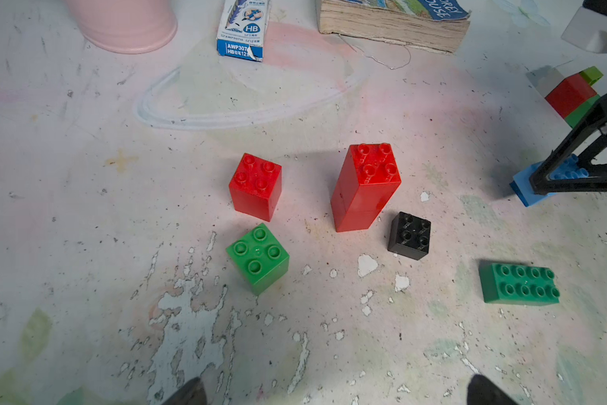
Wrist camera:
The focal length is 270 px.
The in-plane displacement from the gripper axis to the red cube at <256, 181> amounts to 61 mm to the left and 26 mm up.
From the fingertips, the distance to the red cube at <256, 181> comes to 149 mm.
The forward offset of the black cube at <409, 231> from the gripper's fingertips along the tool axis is 147 mm.
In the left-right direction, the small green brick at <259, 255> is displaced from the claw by 54 mm to the left.
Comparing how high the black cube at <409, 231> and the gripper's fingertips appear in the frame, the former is higher.
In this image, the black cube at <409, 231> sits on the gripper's right.
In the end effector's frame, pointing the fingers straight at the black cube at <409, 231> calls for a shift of 64 mm to the right and 20 mm down.
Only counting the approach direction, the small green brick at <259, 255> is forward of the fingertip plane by 97 mm.
